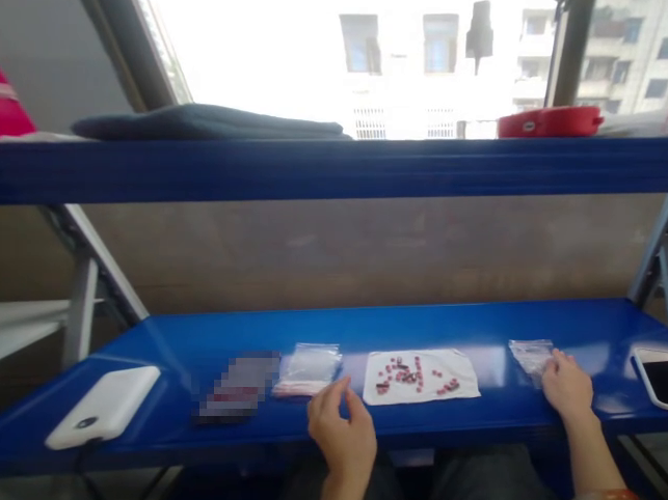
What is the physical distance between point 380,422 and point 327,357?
0.16m

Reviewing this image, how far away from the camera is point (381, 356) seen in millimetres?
544

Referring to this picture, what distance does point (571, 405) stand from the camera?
317mm

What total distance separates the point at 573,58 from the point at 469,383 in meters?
0.90

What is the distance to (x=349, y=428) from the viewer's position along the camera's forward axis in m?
0.33

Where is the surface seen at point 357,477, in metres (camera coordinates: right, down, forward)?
(0.018, 0.293, 0.295)

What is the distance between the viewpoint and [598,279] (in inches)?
35.73

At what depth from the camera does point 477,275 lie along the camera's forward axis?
94.9 cm

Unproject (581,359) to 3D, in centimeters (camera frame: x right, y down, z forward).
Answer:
(61.7, 36.7, 68.0)

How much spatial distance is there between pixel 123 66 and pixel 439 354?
0.94m

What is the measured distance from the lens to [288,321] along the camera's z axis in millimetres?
1066

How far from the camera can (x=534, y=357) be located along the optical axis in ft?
1.49

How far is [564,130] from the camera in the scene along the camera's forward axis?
0.783ft

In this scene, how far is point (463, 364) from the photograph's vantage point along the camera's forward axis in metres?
0.49

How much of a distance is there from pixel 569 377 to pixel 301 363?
1.315ft

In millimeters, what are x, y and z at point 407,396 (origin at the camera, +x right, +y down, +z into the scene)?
(100, 278, 436)
